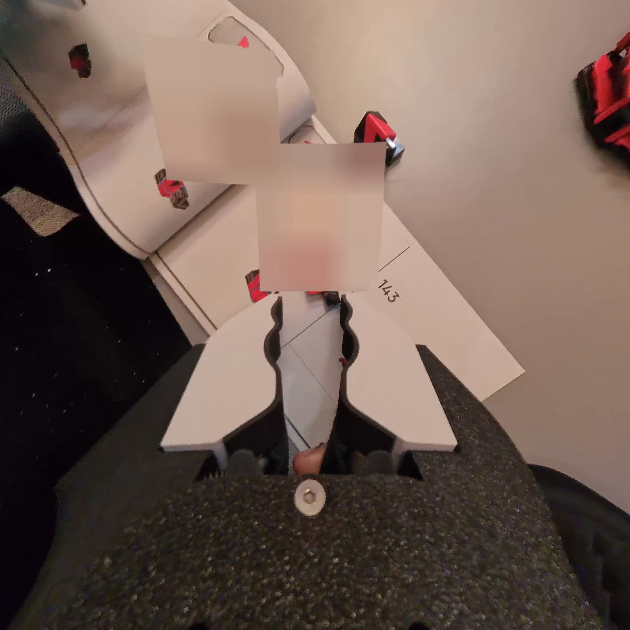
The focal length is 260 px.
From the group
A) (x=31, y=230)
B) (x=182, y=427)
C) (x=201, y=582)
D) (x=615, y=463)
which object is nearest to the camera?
(x=201, y=582)

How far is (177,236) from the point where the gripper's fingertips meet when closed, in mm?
89

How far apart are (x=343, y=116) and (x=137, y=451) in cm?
17.8

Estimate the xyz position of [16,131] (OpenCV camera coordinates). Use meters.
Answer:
(-0.241, -0.149, 0.214)

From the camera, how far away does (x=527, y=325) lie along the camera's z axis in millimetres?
142

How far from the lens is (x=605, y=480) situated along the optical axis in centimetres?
13.9

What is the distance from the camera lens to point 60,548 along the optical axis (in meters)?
0.047

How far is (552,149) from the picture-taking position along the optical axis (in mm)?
139

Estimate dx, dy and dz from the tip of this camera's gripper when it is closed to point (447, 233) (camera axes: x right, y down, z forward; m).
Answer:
(0.074, -0.036, 0.001)

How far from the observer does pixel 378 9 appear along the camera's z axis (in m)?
0.146

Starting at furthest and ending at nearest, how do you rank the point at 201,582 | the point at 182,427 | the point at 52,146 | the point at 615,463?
the point at 52,146, the point at 615,463, the point at 182,427, the point at 201,582

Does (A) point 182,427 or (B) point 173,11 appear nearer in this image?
(A) point 182,427

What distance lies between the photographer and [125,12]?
15.5 centimetres

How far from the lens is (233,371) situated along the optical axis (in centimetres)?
8.2

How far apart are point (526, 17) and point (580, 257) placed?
12.9 centimetres

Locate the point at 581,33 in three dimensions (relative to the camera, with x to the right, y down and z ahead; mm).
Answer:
(137, -145, 136)

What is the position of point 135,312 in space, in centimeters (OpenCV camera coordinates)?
(-12.1, -0.1, 17.8)

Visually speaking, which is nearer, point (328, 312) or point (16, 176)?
point (328, 312)

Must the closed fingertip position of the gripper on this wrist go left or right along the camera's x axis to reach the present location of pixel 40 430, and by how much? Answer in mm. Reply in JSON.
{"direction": "left", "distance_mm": 161}

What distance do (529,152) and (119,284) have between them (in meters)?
0.259

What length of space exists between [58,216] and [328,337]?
28.9cm

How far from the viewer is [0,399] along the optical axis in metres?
0.151

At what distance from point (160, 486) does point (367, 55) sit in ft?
0.694

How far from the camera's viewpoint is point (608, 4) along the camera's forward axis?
0.135 meters

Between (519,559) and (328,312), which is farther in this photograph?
(328,312)

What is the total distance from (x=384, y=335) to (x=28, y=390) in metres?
0.211

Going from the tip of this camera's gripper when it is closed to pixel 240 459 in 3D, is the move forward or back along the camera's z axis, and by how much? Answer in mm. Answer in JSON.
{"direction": "back", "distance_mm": 85}
